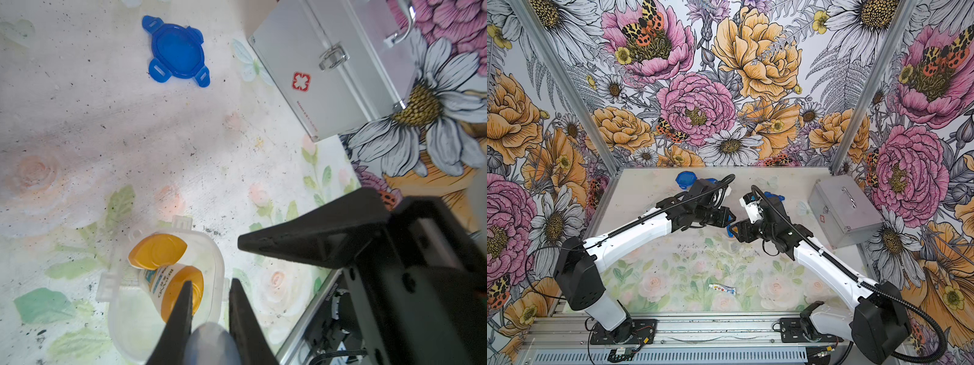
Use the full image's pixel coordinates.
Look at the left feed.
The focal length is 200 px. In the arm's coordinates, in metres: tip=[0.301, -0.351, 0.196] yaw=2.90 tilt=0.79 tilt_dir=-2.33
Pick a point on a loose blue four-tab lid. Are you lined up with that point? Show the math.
Loose blue four-tab lid: at (175, 52)
Where the gripper would land if lowered vertically: (213, 292)
Offset right in the picture ≈ 0.028 m (measured in the arm's xy plane; from this camera angle, the point appears left of the landing spot)
Offset up in the picture ≈ 0.280 m
Picture right, in the arm's axes = (cos(yaw), sin(yaw)) = (cos(2.90), sin(2.90)) = (-0.971, 0.239)
Picture up, in the arm's axes = (-sin(yaw), cos(yaw)) = (-0.239, -0.971)
Move = offset right · picture right + offset up · picture up = 0.028 · (-0.971, 0.239) + 0.280 · (-0.239, -0.971) = (-0.094, -0.265) m
Goal = tip + move = (0.301, -0.351) + (-0.094, -0.265) = (0.207, -0.616) m
Distance to move = √((-0.094)² + (-0.265)²) = 0.281 m
Lined up (within 0.02 m)? 0.281 ≥ 0.02, so no
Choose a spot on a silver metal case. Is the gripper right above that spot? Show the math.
Silver metal case: at (326, 79)
Where the gripper would land if lowered vertically: (213, 292)
Offset right in the picture ≈ 0.282 m
Offset up in the picture ≈ 0.263 m
Picture right, in the arm's axes = (cos(yaw), sin(yaw)) = (cos(2.90), sin(2.90)) = (-0.971, 0.239)
Picture up, in the arm's axes = (-sin(yaw), cos(yaw)) = (-0.239, -0.971)
Move = offset right · picture right + offset up · picture up = 0.282 · (-0.971, 0.239) + 0.263 · (-0.239, -0.971) = (-0.337, -0.188) m
Goal = tip + move = (0.301, -0.351) + (-0.337, -0.188) = (-0.036, -0.539) m
Distance to move = √((-0.337)² + (-0.188)²) = 0.386 m
Lined up (within 0.02 m)? 0.386 ≥ 0.02, so no
